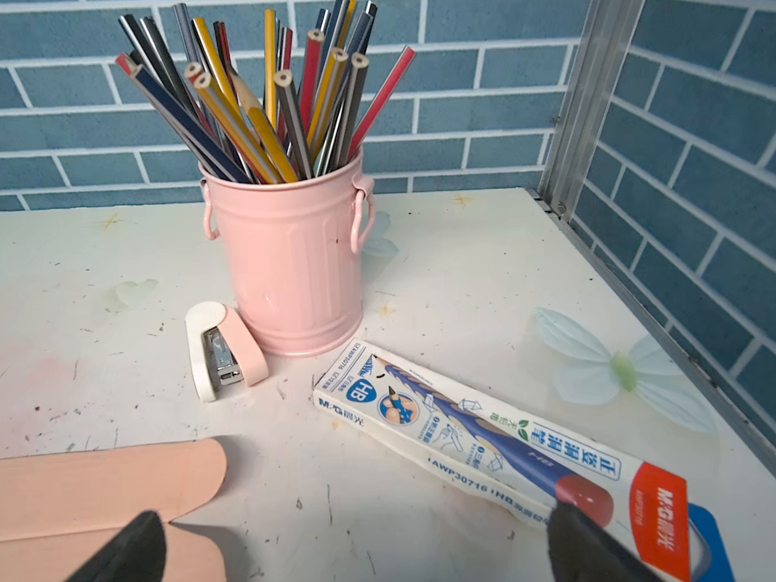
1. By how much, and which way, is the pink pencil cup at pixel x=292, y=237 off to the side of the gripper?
Left by 2.9 cm.
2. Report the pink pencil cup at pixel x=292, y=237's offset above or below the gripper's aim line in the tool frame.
Up by 2.1 cm.
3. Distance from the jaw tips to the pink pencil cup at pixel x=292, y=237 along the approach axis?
Roughly 14.3 cm.
